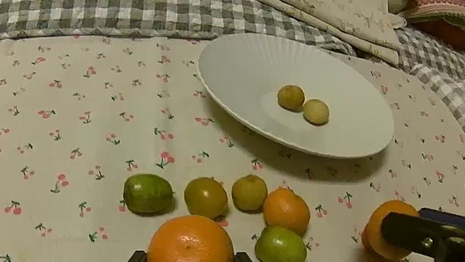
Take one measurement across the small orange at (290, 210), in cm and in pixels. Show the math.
True size ≈ 3.6 cm
Endpoints: (263, 202), (310, 217)
Size in pixels = √((310 - 263)² + (217 - 202)²) = 49 px
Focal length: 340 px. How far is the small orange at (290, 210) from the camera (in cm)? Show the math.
Distance from the camera = focal length · true size / size in pixels = 340 · 3.6 / 49 = 25.0 cm
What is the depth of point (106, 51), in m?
0.385
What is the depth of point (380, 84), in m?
0.425
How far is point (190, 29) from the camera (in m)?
0.421
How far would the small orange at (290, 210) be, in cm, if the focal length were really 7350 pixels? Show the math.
Distance from the camera = focal length · true size / size in pixels = 7350 · 3.6 / 49 = 540.0 cm
